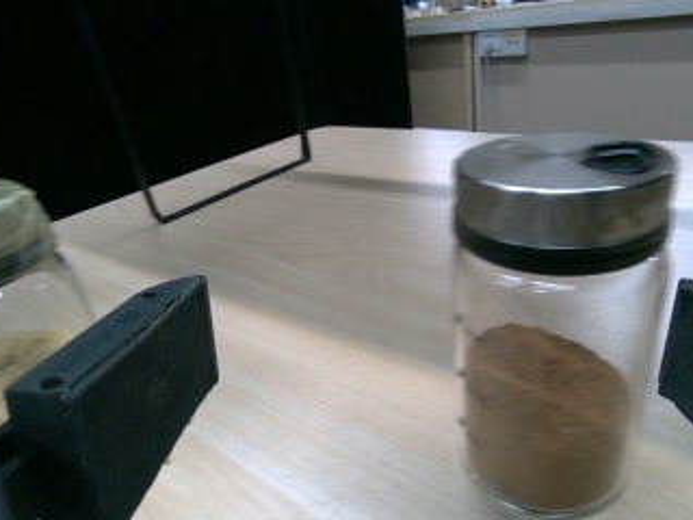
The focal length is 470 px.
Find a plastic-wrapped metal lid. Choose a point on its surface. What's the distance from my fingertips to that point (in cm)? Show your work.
Where the fingertips would meet: pixel (428, 288), depth ≈ 11.2 cm
Plastic-wrapped metal lid: pixel (561, 193), depth ≈ 10.3 cm
Forward = object depth - fingertip depth = 10.3 - 11.2 = -0.9 cm
Right of the fingertips ≈ 2.8 cm
Down from the fingertips ≈ -2.1 cm
Distance = sqrt(forward^2 + right^2 + down^2) = sqrt((-0.9)^2 + 2.8^2 + (-2.1)^2) = 3.6 cm
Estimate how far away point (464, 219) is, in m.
0.122
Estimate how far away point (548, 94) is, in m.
1.616
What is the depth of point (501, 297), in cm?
12.0
